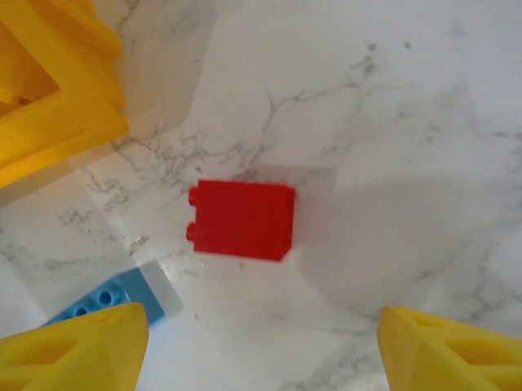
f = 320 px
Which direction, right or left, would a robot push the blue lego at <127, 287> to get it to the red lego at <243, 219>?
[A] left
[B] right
B
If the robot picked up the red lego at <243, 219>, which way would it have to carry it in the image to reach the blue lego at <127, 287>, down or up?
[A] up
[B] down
B
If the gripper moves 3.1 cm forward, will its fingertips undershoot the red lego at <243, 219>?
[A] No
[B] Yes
B
